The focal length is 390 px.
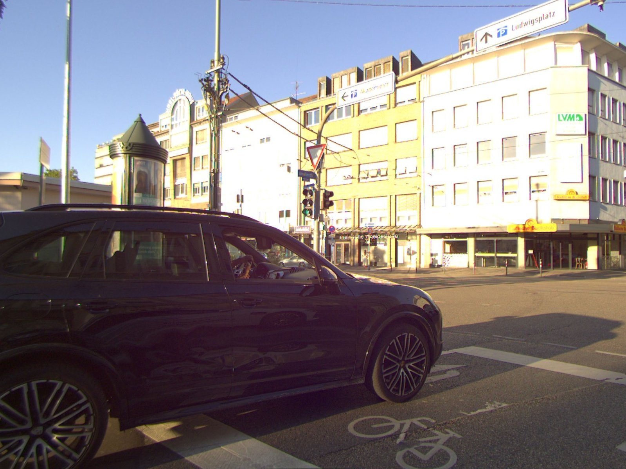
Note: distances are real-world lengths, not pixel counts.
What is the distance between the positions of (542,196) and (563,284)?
1531 cm

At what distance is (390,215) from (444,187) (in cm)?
528

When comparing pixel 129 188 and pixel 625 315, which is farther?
pixel 129 188

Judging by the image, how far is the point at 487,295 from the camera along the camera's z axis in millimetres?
11554

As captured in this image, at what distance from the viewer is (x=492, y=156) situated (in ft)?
98.5

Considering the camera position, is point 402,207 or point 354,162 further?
point 354,162

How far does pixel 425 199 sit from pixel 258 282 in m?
31.6

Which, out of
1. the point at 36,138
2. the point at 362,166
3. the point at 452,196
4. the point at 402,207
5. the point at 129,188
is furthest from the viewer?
the point at 362,166

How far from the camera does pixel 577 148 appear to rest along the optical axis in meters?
27.7

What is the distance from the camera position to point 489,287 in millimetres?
13724

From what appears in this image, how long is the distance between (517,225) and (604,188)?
848cm

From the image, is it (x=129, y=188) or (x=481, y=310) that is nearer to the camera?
(x=481, y=310)

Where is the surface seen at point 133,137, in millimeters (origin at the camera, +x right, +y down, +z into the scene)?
(-5379, -2795, 11517)

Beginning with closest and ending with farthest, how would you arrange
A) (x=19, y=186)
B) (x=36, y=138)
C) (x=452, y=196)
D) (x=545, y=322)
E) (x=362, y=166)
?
(x=545, y=322)
(x=36, y=138)
(x=19, y=186)
(x=452, y=196)
(x=362, y=166)

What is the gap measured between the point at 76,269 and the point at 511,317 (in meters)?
7.84

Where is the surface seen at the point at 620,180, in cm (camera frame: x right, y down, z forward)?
(2484, -416, 3133)

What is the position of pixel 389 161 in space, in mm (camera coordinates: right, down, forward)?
(6886, -6375, 34980)

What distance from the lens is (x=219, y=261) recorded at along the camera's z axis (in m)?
3.43

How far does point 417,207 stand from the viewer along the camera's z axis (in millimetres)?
33467

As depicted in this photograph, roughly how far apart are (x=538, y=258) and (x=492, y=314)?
1848 cm

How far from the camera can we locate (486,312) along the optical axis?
8588mm

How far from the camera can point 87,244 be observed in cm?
273

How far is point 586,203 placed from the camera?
2801 cm
